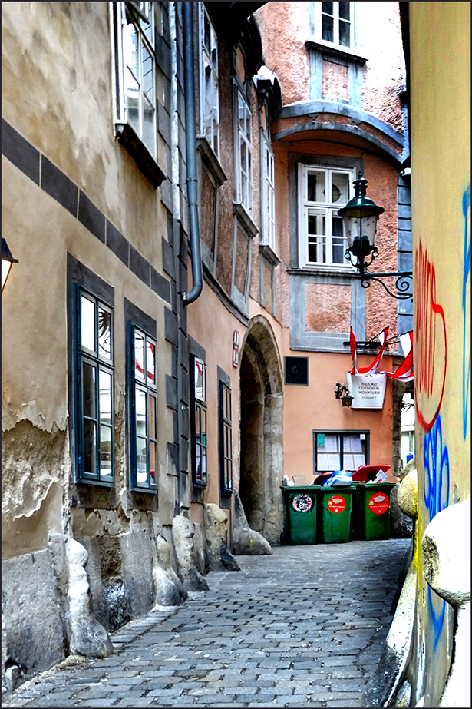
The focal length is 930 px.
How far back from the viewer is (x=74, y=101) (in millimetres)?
6055

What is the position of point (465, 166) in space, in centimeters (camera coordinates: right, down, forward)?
(67, -55, 272)

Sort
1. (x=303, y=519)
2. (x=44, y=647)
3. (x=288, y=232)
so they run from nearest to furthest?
(x=44, y=647) < (x=303, y=519) < (x=288, y=232)

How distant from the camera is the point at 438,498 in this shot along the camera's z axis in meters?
3.48

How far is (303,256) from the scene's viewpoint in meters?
17.3

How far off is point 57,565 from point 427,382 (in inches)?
99.3

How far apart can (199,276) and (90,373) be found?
400 centimetres

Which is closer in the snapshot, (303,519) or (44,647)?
(44,647)

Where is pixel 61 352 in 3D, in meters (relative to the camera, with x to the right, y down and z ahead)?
(-1.04, -0.01, 5.52)

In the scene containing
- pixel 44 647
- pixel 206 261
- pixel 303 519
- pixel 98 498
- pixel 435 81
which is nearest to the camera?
pixel 435 81

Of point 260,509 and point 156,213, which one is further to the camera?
point 260,509

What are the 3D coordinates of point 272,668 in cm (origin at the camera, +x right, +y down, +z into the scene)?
(20, 170, 506)

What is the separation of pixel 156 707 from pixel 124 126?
4412 mm

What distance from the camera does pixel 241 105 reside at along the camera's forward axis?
44.3 feet

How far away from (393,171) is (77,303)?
1302cm

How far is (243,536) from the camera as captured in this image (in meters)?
12.7

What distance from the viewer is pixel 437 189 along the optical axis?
3518 mm

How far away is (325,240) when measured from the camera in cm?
1759

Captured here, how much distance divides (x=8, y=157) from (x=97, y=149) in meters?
1.87

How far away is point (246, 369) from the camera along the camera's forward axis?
16562mm

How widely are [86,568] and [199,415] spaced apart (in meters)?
4.86

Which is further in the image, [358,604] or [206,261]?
[206,261]

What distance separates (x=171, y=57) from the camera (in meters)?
9.59
